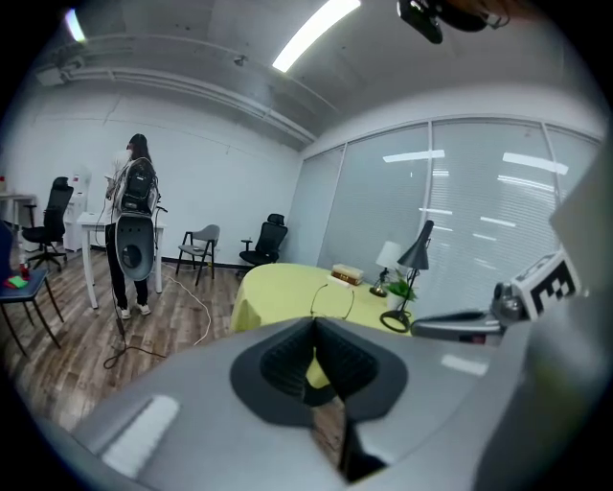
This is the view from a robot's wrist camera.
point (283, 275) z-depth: 0.893 m
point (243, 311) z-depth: 0.500 m
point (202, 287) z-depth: 1.650 m
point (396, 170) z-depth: 1.221 m
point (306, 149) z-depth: 2.658 m
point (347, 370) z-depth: 0.064 m
